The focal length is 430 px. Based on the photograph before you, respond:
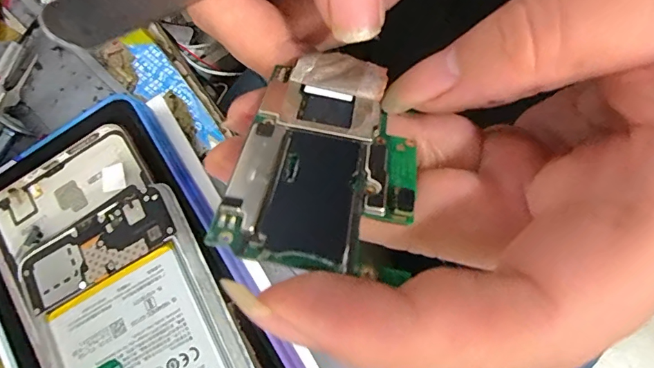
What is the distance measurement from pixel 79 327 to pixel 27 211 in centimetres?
6.4

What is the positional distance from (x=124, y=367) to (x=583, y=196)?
0.17m

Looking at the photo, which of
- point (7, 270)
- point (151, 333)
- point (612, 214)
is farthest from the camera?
point (7, 270)

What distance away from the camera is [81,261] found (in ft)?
0.58

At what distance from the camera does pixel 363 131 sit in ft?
0.34

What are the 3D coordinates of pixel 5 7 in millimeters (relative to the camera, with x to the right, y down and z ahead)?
(-181, -99, 241)

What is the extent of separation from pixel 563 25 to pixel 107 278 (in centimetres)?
17.7

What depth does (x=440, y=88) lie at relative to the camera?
0.10 metres

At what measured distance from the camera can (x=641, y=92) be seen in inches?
3.38

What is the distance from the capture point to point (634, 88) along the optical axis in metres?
0.09

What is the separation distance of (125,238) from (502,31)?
15.8 centimetres

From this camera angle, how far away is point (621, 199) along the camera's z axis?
0.07 m

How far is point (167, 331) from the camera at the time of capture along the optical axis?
166 millimetres

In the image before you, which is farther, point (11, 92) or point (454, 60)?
point (11, 92)

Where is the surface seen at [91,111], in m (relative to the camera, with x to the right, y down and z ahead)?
(-0.108, -0.034, 0.197)

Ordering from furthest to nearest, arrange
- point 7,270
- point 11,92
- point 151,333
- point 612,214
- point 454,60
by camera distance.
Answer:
point 11,92
point 7,270
point 151,333
point 454,60
point 612,214

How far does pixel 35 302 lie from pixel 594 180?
20.2 cm

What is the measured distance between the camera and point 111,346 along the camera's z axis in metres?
0.17

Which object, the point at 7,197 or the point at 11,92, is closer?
the point at 7,197

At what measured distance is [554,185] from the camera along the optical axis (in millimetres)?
89

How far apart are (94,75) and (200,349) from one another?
0.16 m

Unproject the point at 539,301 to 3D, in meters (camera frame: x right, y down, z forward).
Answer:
(0.034, 0.018, 0.067)

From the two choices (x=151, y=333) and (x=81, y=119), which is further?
(x=81, y=119)
